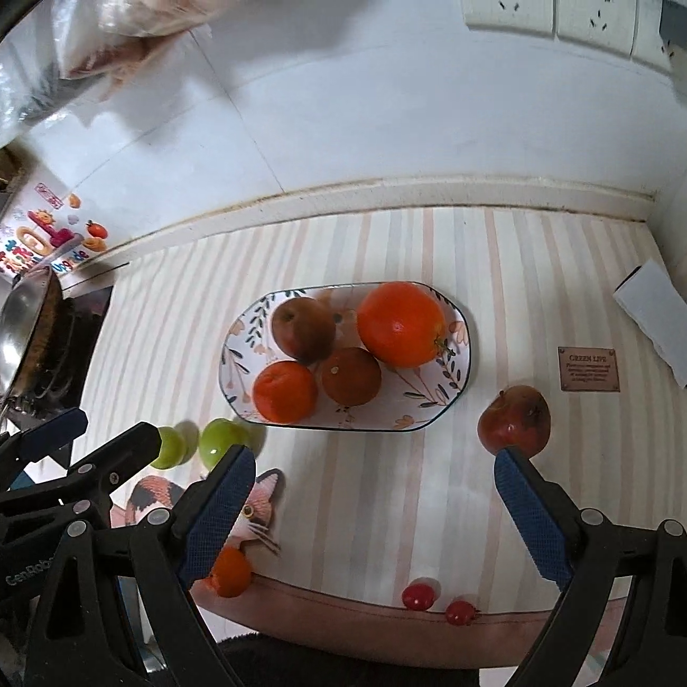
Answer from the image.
If the red apple tows the dark red fruit at (514, 420) behind it, which way is the pair heading in the image, right or left?
=> left
Calling sorted(objects, key=lambda o: o.y) on pixel coordinates with y pointing down, which is last, the small orange at (229, 571) or the dark red fruit at (514, 420)?
=> the small orange
Which direction should a lid resting on the dark red fruit at (514, 420) be shifted in the image to cover the red apple instead, left or right?
=> left
Pushing the small orange at (229, 571) away from the brownish orange at (351, 377): right or left, camera view?
=> left
